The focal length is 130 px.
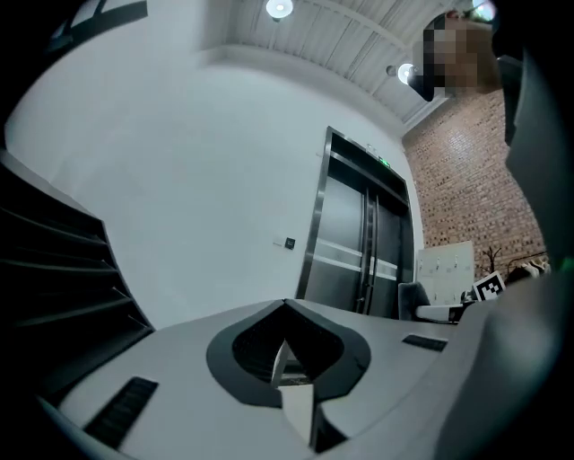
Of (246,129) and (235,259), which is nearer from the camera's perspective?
(235,259)

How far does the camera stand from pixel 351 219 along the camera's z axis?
1.633 m

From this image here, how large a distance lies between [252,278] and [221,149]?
1.235 metres

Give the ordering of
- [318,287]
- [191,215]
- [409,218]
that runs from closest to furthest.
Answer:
[191,215]
[318,287]
[409,218]

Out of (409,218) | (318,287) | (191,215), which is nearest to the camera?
(191,215)

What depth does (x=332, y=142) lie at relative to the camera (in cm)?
171.1

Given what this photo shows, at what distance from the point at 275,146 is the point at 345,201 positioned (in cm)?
109.8

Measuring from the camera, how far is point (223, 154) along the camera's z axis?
116.3 cm

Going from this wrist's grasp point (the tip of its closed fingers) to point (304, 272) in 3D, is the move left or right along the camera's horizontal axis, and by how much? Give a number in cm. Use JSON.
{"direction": "right", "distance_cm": 16.1}

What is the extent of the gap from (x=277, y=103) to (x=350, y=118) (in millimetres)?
1467

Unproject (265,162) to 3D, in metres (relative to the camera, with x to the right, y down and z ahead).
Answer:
(-0.197, -0.640, 1.273)

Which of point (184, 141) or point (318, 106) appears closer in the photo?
point (184, 141)

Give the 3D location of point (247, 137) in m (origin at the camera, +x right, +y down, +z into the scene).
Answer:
(-0.406, -0.953, 1.285)

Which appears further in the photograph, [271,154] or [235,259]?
[271,154]

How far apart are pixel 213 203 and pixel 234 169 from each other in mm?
383

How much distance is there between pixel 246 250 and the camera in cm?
104.0

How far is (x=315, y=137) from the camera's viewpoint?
1585 millimetres

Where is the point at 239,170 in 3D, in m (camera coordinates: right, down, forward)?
(-0.426, -0.521, 1.175)

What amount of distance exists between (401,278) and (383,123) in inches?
145.79

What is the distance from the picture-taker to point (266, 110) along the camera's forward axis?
148.4 centimetres

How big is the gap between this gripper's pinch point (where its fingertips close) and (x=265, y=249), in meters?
0.998

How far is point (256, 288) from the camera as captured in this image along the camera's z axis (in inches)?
38.78

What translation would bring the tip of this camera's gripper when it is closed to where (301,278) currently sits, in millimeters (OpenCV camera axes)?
(136, 395, 990)

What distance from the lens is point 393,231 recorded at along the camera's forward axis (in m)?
1.835

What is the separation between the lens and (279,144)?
4.537 feet

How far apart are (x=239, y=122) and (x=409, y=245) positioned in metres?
2.986

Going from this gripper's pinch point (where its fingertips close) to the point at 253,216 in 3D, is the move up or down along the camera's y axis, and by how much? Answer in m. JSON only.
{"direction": "up", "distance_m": 0.131}
